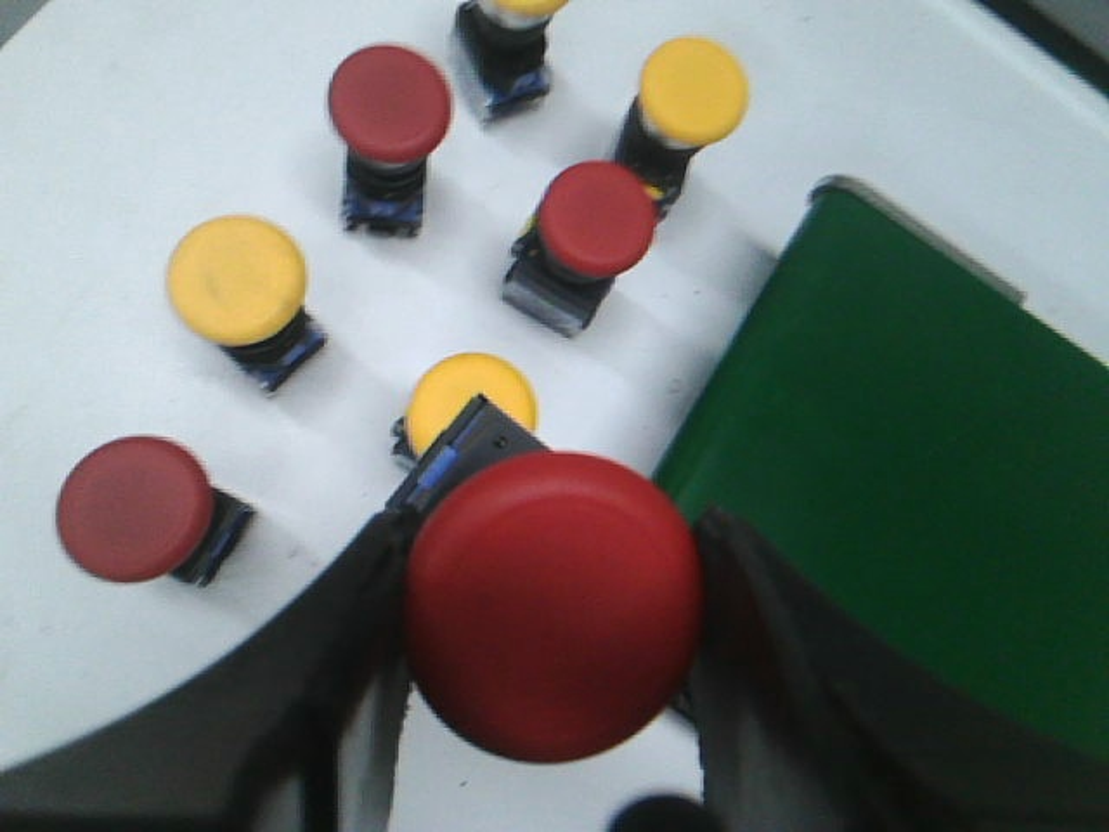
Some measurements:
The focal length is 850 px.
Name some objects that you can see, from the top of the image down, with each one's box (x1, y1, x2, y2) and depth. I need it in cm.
1. yellow round cap motor: [639, 36, 750, 147]; 28.8 cm
2. green tray: [655, 179, 1109, 761]; 28.1 cm
3. yellow round cap motor: [168, 215, 307, 347]; 24.4 cm
4. yellow round cap motor: [404, 352, 537, 458]; 25.1 cm

